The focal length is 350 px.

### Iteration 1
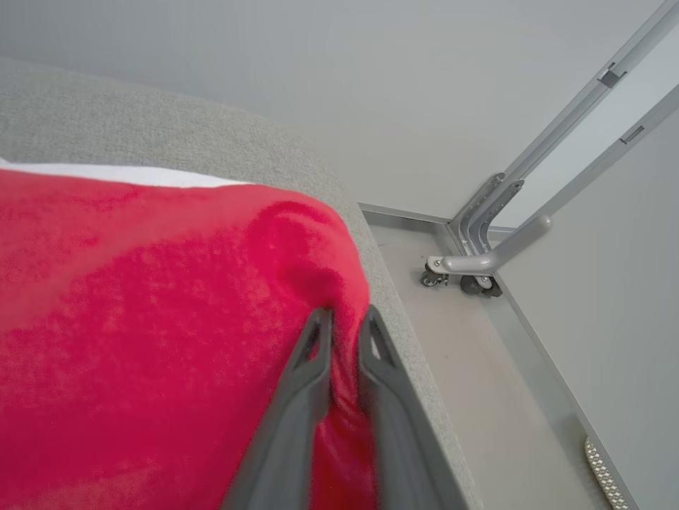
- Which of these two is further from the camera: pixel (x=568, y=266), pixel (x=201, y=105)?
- Pixel (x=568, y=266) is further.
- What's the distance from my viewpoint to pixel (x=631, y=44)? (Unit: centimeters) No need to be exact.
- Its depth is about 57 centimeters.

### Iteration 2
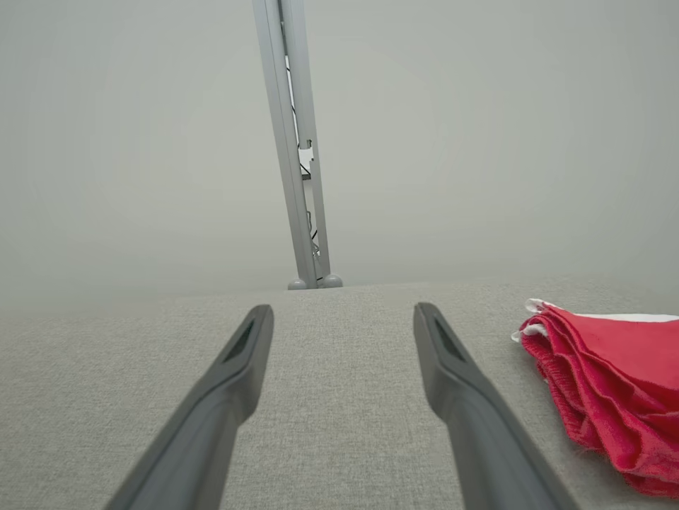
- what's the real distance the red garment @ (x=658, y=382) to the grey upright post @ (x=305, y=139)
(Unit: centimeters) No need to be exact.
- I'd say 57 centimeters.
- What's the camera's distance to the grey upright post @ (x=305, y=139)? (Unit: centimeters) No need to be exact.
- 62 centimeters or so.
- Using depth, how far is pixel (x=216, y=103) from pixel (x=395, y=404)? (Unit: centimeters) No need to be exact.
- Looks like 56 centimeters.
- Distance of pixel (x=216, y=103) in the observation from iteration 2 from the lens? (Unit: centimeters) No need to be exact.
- 59 centimeters.
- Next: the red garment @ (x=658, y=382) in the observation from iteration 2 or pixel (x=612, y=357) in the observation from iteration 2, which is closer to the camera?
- The red garment @ (x=658, y=382) in the observation from iteration 2 is nearer the lens.
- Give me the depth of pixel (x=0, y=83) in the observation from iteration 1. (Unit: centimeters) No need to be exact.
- 19 centimeters from the camera.
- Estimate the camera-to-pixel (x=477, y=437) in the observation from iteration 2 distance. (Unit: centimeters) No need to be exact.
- 7 centimeters.
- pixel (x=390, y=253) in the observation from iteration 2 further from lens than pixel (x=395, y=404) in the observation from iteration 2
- Yes
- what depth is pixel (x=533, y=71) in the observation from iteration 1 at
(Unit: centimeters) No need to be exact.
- It's roughly 59 centimeters from the lens.
